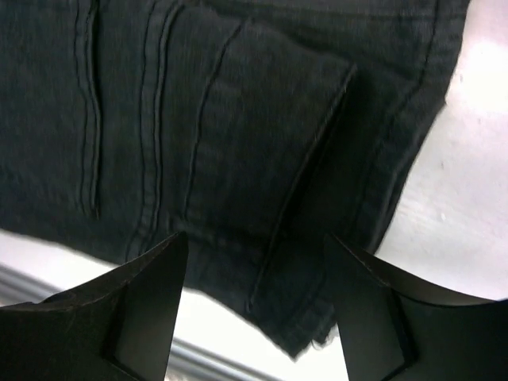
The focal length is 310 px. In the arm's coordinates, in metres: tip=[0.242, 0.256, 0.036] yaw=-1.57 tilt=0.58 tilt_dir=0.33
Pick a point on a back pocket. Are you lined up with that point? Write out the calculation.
Back pocket: at (50, 115)
Spot straight below the gripper: (263, 222)
Offset right in the image ≈ -0.125 m
Offset up in the image ≈ 0.057 m
Image right, in the arm's axes = (cos(yaw), sin(yaw)) = (cos(-1.57), sin(-1.57)) = (0.001, -1.000)
Image up, in the arm's axes = (-sin(yaw), cos(yaw)) = (1.000, 0.001)
Move = offset right × image right + offset up × image up = -0.125 × (0.001, -1.000) + 0.057 × (1.000, 0.001) = (0.057, 0.125) m
Target = tip + move = (0.242, 0.256) + (0.057, 0.125) = (0.299, 0.381) m
Length of the move = √(0.057² + 0.125²) = 0.137 m
Lined up (within 0.02 m)? 0.137 ≥ 0.02, so no
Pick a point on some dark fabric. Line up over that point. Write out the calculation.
Dark fabric: at (258, 127)
Spot straight below the gripper: (263, 222)
Offset right in the image ≈ -0.001 m
Offset up in the image ≈ 0.051 m
Image right, in the arm's axes = (cos(yaw), sin(yaw)) = (cos(-1.57), sin(-1.57)) = (0.001, -1.000)
Image up, in the arm's axes = (-sin(yaw), cos(yaw)) = (1.000, 0.001)
Move = offset right × image right + offset up × image up = -0.001 × (0.001, -1.000) + 0.051 × (1.000, 0.001) = (0.051, 0.001) m
Target = tip + move = (0.242, 0.256) + (0.051, 0.001) = (0.293, 0.257) m
Length of the move = √(0.051² + 0.001²) = 0.051 m
Lined up already (within 0.02 m)? 0.051 ≥ 0.02, so no
